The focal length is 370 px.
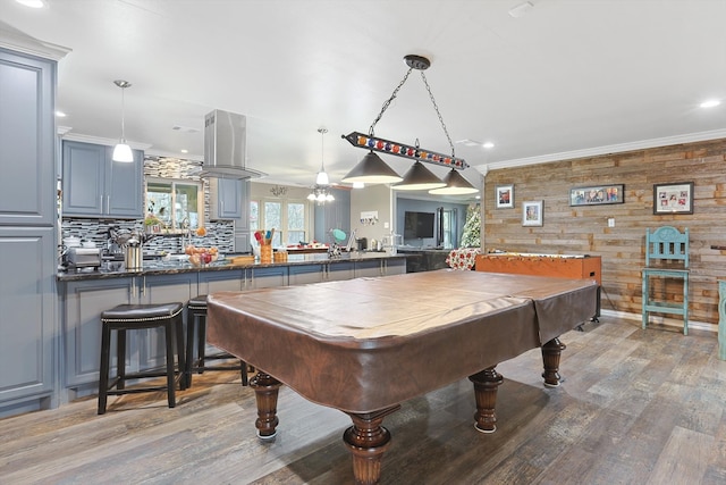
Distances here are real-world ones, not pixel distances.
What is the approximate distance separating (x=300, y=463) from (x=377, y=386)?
3.32 ft

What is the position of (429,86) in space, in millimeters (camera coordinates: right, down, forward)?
(565, -1322, 3158)

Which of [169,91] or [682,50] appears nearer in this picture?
[682,50]

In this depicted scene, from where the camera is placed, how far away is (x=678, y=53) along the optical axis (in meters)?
2.54

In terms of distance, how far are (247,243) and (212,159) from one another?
3.24 m

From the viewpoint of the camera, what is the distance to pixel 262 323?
150 cm

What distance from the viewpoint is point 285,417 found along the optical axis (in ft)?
7.62

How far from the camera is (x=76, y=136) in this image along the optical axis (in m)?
4.87

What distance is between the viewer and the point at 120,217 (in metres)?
5.27

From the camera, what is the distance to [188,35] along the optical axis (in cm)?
237

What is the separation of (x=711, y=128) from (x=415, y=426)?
4.93 metres

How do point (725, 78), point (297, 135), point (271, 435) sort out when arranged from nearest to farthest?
point (271, 435), point (725, 78), point (297, 135)

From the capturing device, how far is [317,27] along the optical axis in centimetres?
227

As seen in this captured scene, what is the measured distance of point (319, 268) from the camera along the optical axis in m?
4.00

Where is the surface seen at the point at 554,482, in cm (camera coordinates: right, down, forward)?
(87, 109, 170)

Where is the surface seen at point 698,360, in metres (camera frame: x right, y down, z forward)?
(3.05, 1.07, 3.38)

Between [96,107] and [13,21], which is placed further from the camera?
[96,107]

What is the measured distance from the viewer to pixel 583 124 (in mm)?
4188

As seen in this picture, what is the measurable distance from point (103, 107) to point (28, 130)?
157cm

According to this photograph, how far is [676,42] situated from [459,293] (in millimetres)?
2159

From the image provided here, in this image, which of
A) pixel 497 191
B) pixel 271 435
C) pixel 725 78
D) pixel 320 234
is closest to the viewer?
pixel 271 435

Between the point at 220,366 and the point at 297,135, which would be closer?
the point at 220,366

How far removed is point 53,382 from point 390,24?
3.14 m
